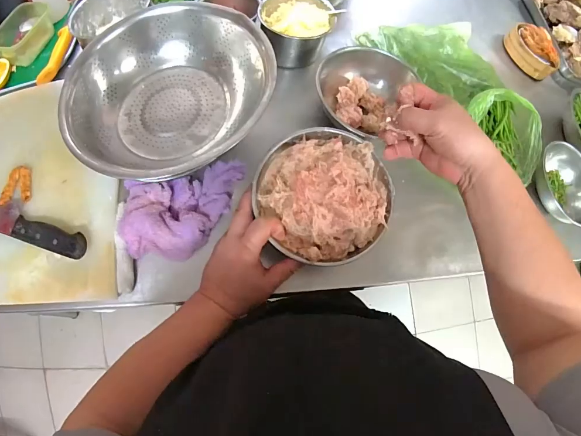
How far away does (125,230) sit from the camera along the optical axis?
1.332ft

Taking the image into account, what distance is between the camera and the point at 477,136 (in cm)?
32.4

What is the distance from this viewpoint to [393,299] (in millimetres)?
1313

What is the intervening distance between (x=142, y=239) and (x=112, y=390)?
204mm

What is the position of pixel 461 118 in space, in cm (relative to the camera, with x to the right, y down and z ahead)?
(17.0, -10.6, 32.9)

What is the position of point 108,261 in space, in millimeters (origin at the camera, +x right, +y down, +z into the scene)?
(-234, 48, 417)

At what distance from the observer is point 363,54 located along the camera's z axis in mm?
485

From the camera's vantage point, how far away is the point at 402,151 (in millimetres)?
396

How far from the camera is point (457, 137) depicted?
0.323 meters

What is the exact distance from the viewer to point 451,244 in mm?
513

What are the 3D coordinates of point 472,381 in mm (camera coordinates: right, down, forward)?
(130, 117, 216)

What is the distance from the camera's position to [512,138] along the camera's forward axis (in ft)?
1.876

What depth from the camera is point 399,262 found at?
1.632 feet

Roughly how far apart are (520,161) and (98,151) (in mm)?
681

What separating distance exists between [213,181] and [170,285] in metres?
0.147
